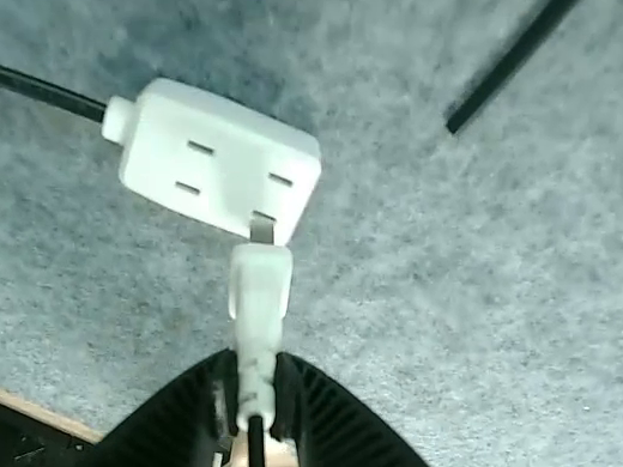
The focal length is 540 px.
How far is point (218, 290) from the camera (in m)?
0.189
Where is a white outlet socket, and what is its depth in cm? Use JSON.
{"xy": [213, 162], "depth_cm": 13.7}
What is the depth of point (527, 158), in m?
0.152
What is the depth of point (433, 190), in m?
0.160
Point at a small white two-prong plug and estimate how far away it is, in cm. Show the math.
Pixel: (259, 296)
Edge pixels: (234, 322), (282, 328)
Span in the image = sqrt((282 - 234)**2 + (328 - 322)**2) = 48 px
Physical span ~ 1.1 cm
Depth = focal length * physical span / span in the image = 540 * 1.1 / 48 = 12.4 cm
